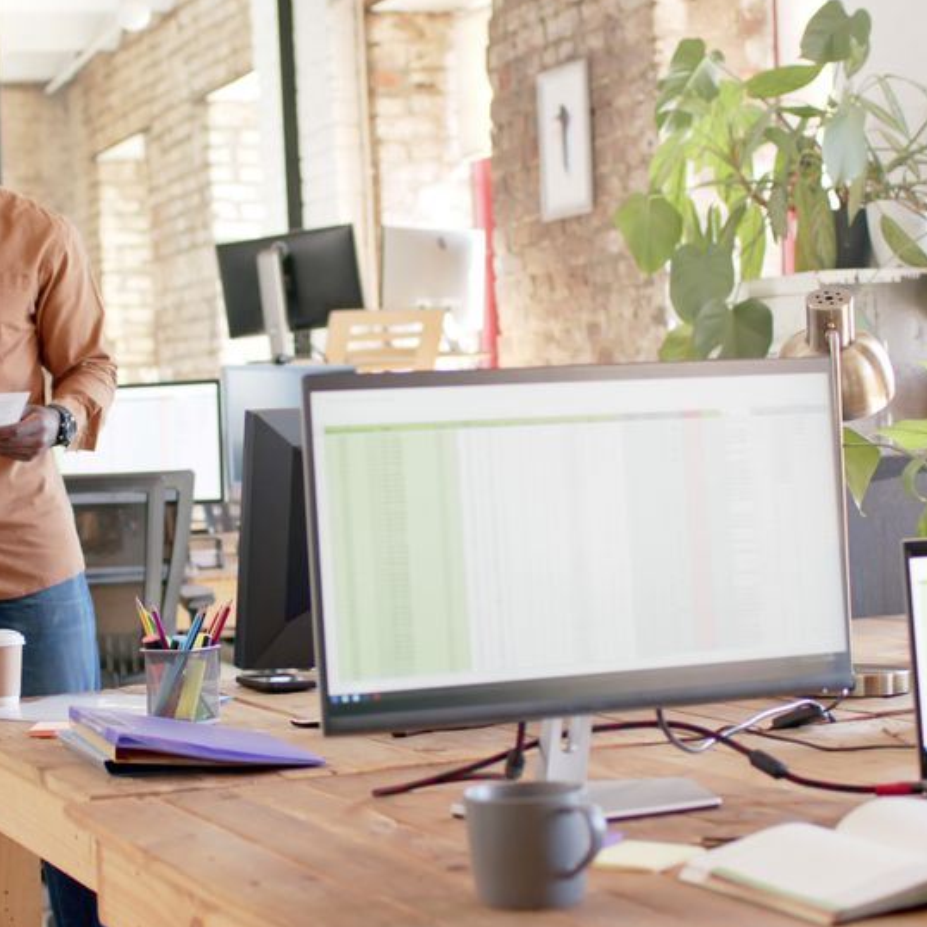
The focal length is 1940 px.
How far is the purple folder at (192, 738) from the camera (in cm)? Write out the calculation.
Edge pixels: (63, 732), (325, 760)
Physical size ≈ 25.3 cm
Size in pixels = √((325 - 63)² + (760 - 732)²) = 263 px
Distance = focal length · physical size / size in pixels = 1940 · 25.3 / 263 = 186.6 cm
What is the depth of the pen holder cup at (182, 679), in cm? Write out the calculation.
Edge pixels: (146, 683), (219, 683)
Physical size ≈ 8.0 cm
Size in pixels = 219 - 146 = 73 px
Distance = focal length · physical size / size in pixels = 1940 · 8.0 / 73 = 212.6 cm
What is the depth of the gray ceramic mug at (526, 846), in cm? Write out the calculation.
Edge pixels: (466, 836), (606, 836)
Physical size ≈ 9.5 cm
Size in pixels = 606 - 466 = 140 px
Distance = focal length · physical size / size in pixels = 1940 · 9.5 / 140 = 131.6 cm
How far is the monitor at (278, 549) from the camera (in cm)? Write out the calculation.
Edge pixels: (273, 409), (273, 692)
Physical size ≈ 32.6 cm
Size in pixels = 692 - 409 = 283 px
Distance = focal length · physical size / size in pixels = 1940 · 32.6 / 283 = 223.5 cm
